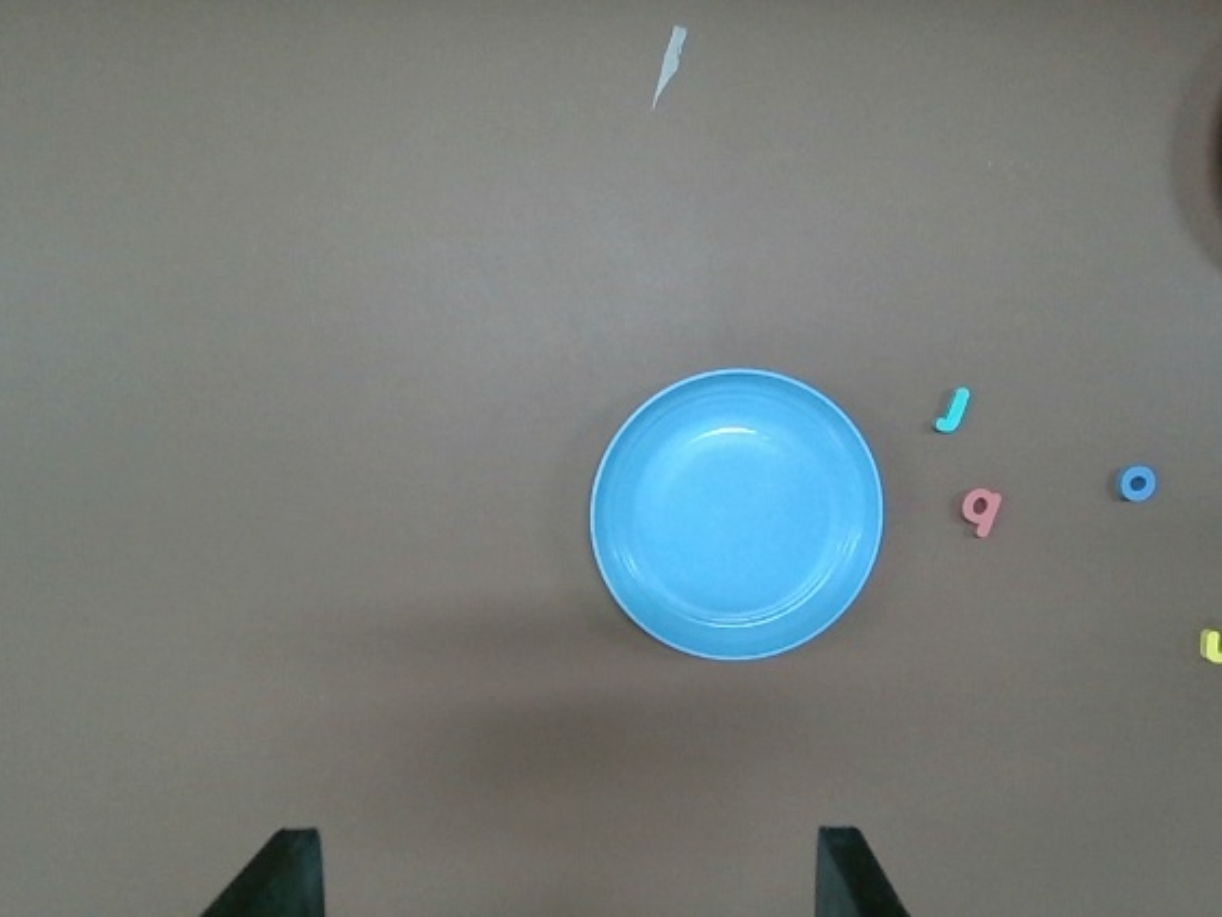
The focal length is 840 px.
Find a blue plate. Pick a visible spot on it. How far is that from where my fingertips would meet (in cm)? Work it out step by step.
Where the fingertips would meet: at (572, 845), depth ≈ 16.4 cm
Blue plate: at (736, 502), depth ≈ 58.4 cm
Ahead = object depth - fingertip depth = 58.4 - 16.4 = 42.0 cm
Right of the fingertips ≈ 8.8 cm
Down from the fingertips ≈ -8.0 cm
Distance = sqrt(ahead^2 + right^2 + down^2) = sqrt(42.0^2 + 8.8^2 + (-8.0)^2) = 43.7 cm
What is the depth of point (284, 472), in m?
0.582
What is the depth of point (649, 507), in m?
0.583
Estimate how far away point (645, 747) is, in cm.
61.1
